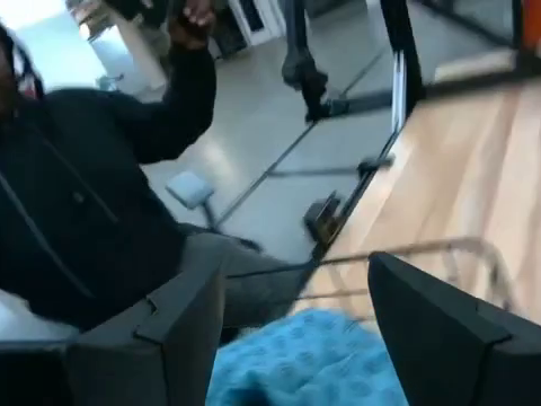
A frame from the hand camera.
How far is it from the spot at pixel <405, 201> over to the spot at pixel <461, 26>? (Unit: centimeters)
The distance from the spot at pixel <405, 201> to the spot at pixel <461, 26> is 36.2 cm.
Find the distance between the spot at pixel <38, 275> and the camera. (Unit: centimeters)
In camera coordinates, the spot at pixel <38, 275> has a depth of 65.7 cm.
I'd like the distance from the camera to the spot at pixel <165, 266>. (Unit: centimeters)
Measured from the camera, the spot at pixel <165, 266> is 81.9 cm away.
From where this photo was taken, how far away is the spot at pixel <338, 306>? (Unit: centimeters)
From the lens, the spot at pixel <338, 306> is about 41.5 cm away.
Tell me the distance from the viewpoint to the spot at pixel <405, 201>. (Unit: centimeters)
Relative to the camera, the spot at pixel <405, 201> sits at a depth of 52.7 cm.
